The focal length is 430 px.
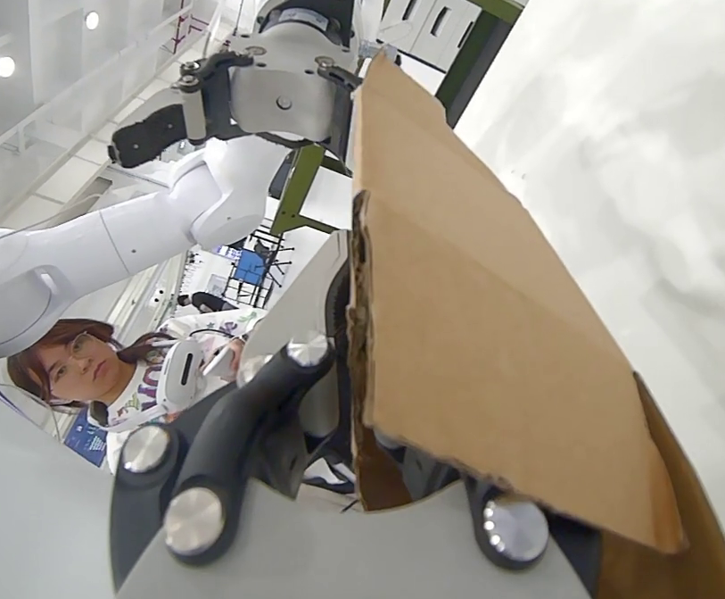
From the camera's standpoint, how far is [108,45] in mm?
4848

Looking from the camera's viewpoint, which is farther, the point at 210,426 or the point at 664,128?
the point at 664,128

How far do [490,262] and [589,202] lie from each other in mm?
242

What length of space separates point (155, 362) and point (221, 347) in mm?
153

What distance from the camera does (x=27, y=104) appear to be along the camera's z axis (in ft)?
13.980

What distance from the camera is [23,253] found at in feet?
1.535

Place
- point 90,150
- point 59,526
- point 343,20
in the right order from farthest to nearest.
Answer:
point 90,150
point 59,526
point 343,20

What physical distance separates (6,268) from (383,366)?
1.807ft

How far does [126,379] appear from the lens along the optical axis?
100.8 cm

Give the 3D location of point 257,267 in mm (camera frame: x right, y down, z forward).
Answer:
(-1265, -423, 5214)

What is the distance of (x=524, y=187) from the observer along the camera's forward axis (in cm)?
36.4

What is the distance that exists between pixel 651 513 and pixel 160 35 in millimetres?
7164

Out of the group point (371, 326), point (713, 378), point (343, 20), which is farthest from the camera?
point (343, 20)

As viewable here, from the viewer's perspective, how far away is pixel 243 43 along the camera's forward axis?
21.6cm

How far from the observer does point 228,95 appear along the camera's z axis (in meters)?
0.210

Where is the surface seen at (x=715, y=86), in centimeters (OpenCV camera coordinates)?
(19.5, -11.5, 20.0)

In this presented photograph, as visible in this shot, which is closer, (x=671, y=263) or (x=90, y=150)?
(x=671, y=263)

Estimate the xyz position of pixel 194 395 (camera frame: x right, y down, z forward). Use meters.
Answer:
(-0.379, 0.211, 1.022)

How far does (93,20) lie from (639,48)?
20.200 feet

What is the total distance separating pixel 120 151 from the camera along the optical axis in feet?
0.590

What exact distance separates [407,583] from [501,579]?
0.012 meters

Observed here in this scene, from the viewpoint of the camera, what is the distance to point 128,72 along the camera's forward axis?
531.3 cm

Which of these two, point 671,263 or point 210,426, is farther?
point 671,263
